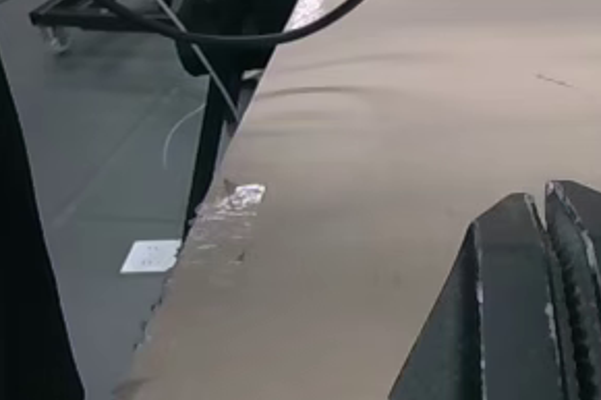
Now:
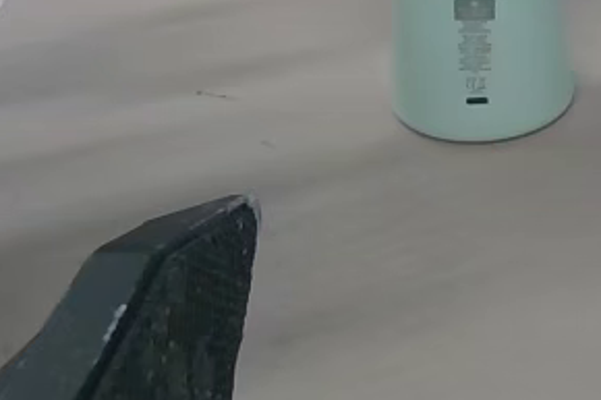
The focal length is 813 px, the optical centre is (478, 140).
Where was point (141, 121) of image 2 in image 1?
[486, 95]
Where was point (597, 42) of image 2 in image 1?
out of view
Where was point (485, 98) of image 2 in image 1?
out of view
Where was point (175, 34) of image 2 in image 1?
[507, 18]
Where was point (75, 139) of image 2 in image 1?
[429, 102]
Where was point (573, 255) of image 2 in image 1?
out of view
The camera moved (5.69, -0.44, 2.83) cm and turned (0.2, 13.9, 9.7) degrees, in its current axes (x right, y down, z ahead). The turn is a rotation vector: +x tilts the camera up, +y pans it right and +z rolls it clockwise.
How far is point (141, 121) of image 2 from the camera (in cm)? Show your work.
Same point in image 1: (486, 95)
Lens distortion: small
Without the rotation = (486, 95) rotated by (-0.2, -13.9, -9.7) degrees = (278, 113)
Shift in x = 278 - 141 = 137 px
Pixels from centre = 278 - 478 = -200 px
Depth = (focal length · move right - pixels from centre · move ahead) / shift = (813 · 5.69 - (-200) · 2.83) / 137 = (4625.97 - (-566)) / 137 = 5191.97 / 137 = 37.9 cm
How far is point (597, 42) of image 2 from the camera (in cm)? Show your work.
Same point in image 1: out of view, so can't triangulate
Estimated depth ≈ 40.5 cm
